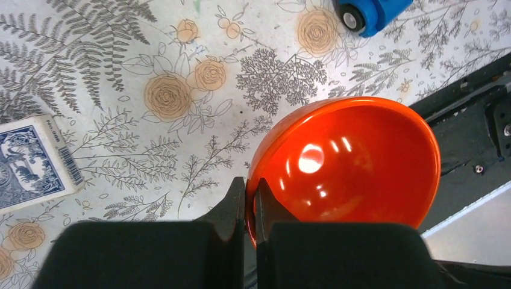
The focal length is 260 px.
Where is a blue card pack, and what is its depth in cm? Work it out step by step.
Position in the image: (32, 159)
Edge pixels: (19, 120), (43, 201)
Size in pixels = sqrt((43 - 19)^2 + (201 - 120)^2) = 84 px
Real size: about 6.5 cm
Depth = focal length * real size / size in pixels = 260 * 6.5 / 84 = 20.1 cm
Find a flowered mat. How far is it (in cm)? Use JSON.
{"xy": [181, 61], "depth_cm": 21.9}
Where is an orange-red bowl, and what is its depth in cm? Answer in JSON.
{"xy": [355, 162], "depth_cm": 17.1}
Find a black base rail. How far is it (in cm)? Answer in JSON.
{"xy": [475, 109], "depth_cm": 28.8}
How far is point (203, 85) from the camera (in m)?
0.227
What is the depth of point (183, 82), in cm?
22.3
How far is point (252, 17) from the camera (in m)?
0.223
